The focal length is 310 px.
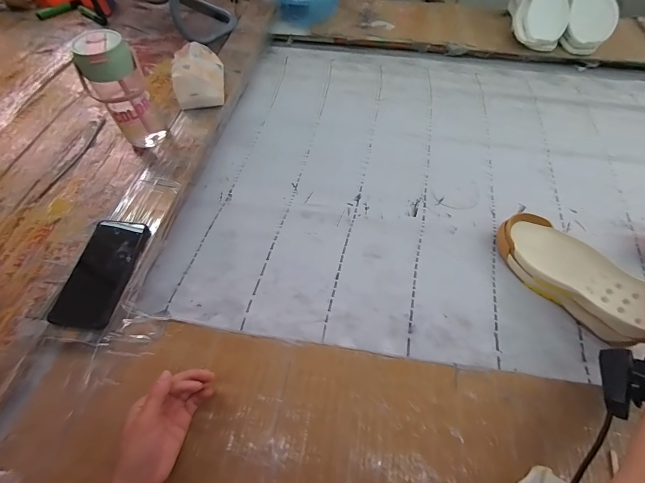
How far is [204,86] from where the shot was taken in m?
0.637

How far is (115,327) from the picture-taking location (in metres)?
0.441

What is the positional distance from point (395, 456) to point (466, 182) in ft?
1.628

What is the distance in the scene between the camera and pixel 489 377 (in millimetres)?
407

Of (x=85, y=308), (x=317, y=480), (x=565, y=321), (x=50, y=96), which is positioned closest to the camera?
(x=317, y=480)

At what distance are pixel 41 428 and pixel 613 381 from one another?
656 millimetres

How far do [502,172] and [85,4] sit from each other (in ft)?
4.009

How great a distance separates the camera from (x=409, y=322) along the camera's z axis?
1.568 ft

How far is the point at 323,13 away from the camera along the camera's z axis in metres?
0.933

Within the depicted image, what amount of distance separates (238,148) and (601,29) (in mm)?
963

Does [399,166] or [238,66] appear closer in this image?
[399,166]

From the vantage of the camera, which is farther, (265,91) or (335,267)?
(265,91)

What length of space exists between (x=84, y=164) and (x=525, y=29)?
3.631 ft

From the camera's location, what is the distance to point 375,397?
0.392 meters

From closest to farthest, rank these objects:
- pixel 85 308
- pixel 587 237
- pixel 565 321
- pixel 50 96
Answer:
pixel 85 308 → pixel 565 321 → pixel 587 237 → pixel 50 96

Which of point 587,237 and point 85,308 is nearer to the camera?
point 85,308

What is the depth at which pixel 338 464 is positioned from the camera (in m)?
0.360

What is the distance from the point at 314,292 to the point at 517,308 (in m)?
0.320

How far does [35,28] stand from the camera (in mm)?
892

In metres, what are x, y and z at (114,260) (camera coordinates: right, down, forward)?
(-0.311, 0.028, 0.470)

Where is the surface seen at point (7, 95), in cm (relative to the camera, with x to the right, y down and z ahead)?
(-72.5, -33.7, 72.2)

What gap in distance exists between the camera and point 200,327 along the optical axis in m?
0.433

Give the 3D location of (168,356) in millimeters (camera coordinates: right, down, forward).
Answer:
(-205, 152, 416)
